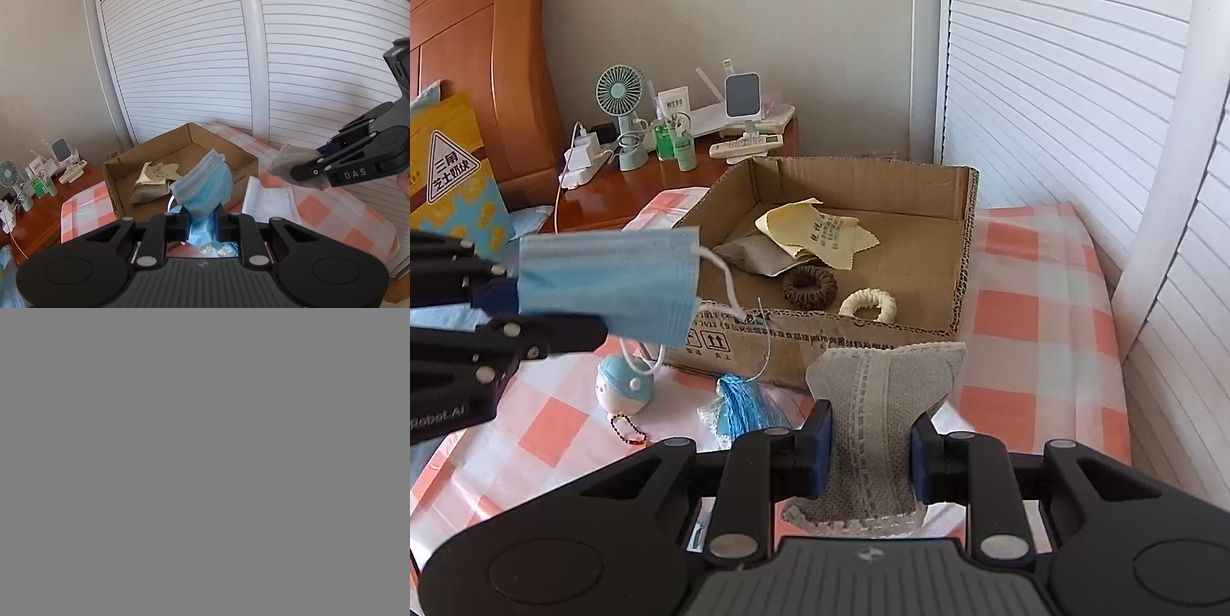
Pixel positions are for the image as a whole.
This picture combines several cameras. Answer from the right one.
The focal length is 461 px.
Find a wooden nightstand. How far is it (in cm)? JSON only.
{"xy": [626, 192], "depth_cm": 72.4}
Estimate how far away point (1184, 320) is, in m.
0.31
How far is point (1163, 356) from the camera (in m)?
0.34
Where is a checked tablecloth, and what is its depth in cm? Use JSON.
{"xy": [1016, 316], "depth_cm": 38.2}
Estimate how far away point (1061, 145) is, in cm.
52.9
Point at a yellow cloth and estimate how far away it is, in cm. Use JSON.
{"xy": [813, 235], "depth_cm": 43.8}
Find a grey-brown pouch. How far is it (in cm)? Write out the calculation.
Pixel: (757, 257)
Endpoints: (749, 273), (769, 238)
Size in pixels = sqrt((769 - 749)**2 + (273 - 238)**2) = 40 px
Physical size ~ 3.6 cm
Depth = focal length * physical size / size in pixels = 461 * 3.6 / 40 = 41.5 cm
